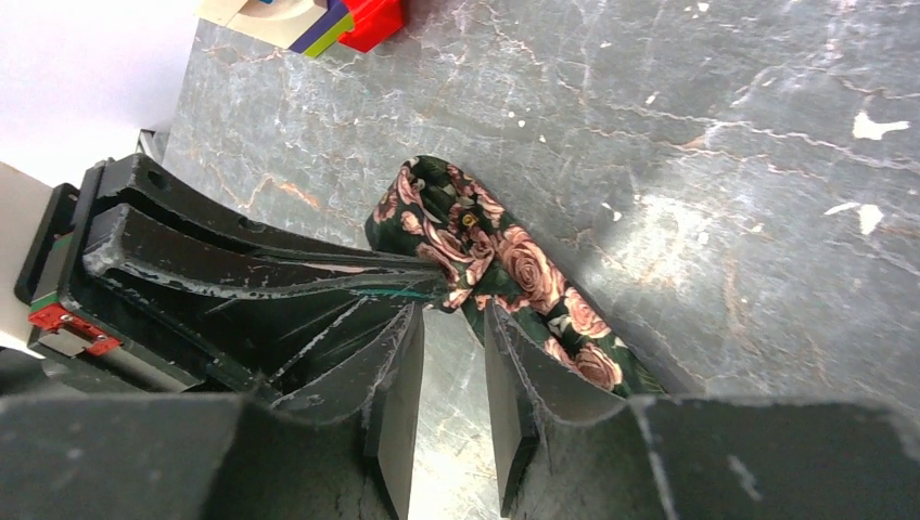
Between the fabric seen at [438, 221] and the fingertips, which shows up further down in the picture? the fingertips
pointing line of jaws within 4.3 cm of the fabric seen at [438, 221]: yep
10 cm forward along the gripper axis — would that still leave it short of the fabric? nope
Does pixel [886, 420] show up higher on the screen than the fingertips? nope
